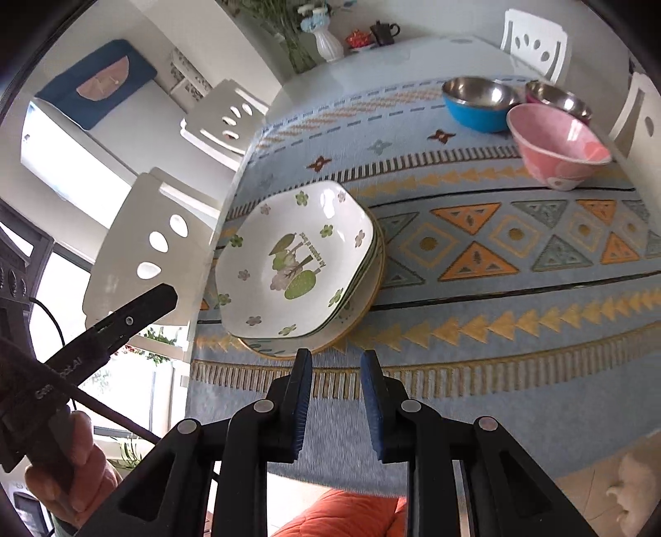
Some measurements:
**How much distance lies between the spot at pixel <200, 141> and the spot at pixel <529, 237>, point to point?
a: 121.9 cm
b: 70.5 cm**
b

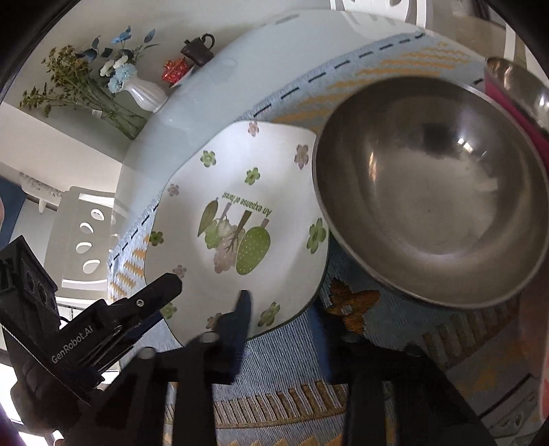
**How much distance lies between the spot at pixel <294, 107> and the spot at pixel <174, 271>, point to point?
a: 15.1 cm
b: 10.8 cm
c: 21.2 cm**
c

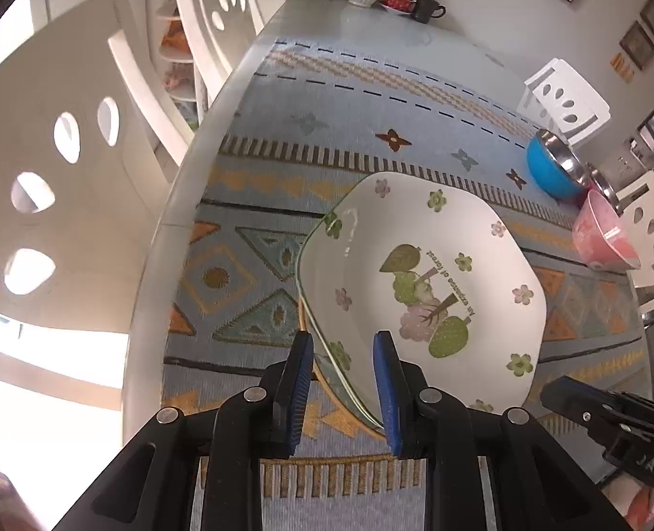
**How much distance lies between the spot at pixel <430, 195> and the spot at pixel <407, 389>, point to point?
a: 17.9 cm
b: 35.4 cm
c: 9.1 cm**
a

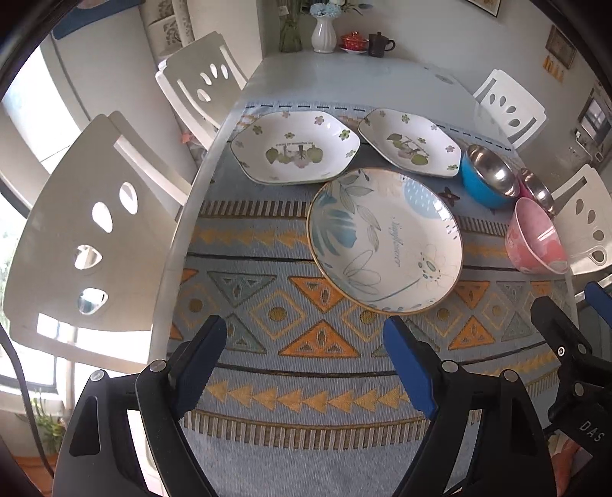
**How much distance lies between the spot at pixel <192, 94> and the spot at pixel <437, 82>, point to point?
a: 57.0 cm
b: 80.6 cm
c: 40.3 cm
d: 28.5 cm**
b

